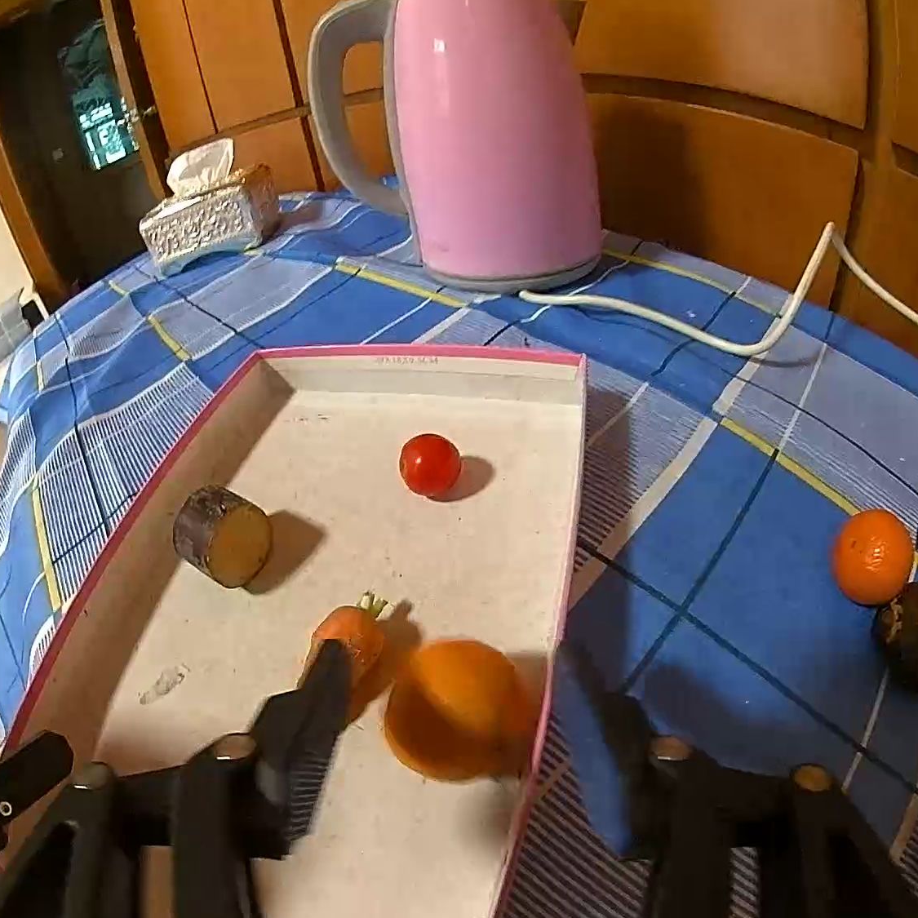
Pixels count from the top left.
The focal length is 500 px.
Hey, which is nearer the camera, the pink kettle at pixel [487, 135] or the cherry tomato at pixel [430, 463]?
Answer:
The cherry tomato.
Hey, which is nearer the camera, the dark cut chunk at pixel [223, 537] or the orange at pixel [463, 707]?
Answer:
The orange.
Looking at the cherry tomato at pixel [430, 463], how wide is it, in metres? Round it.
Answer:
0.03 m.
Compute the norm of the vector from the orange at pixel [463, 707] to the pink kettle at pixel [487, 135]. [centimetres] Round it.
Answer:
31 cm.
